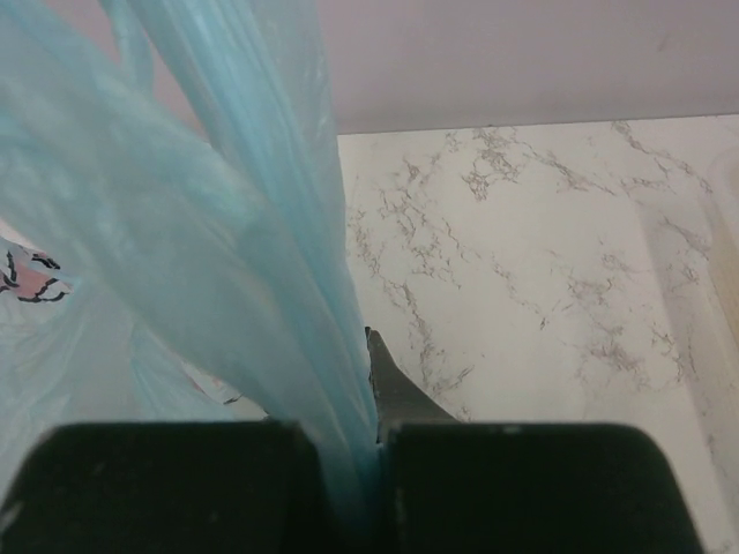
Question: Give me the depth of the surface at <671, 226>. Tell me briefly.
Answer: Somewhere near 450 mm.

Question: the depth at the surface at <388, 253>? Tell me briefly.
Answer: It's roughly 490 mm from the lens.

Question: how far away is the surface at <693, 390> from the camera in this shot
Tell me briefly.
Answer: Estimated at 354 mm.

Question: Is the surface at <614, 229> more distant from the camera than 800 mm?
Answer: no

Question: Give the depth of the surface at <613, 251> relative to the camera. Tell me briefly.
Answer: The surface at <613, 251> sits about 444 mm away.

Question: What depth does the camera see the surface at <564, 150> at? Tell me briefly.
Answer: 541 mm.

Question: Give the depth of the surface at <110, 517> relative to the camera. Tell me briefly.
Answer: 30 mm, roughly.

